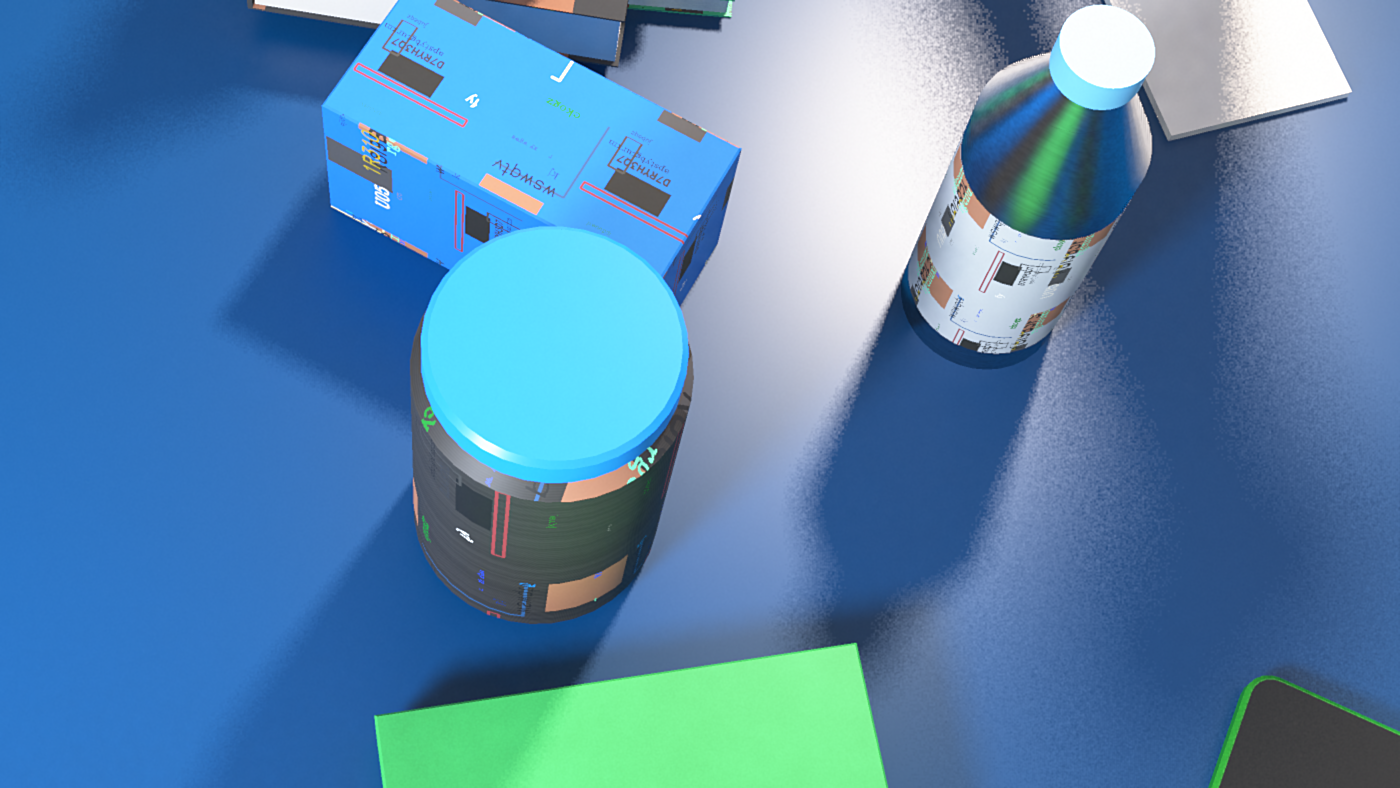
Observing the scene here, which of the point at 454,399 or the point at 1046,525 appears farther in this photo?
the point at 1046,525

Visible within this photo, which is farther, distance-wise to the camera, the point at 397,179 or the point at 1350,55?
the point at 1350,55

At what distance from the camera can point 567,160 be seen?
767mm

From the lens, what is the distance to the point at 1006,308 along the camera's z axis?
0.788 metres

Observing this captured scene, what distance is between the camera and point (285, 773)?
0.748 meters

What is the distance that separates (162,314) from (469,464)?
0.201m

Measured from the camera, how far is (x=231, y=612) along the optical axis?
0.768 metres

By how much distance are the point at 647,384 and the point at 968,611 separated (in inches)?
7.71

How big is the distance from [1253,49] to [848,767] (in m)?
0.357

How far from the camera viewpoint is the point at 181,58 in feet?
2.795

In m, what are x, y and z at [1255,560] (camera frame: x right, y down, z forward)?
(0.205, 0.061, 0.817)

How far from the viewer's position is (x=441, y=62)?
2.549 ft

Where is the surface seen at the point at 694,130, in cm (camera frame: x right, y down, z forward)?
(-0.2, -9.2, 77.7)

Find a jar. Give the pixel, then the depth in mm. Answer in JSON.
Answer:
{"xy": [546, 421], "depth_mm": 650}

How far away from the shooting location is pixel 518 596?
74.5 cm

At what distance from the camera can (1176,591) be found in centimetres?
80.9

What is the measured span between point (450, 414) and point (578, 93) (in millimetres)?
173

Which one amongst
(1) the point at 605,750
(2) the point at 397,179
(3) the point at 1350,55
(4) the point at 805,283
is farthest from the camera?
(3) the point at 1350,55
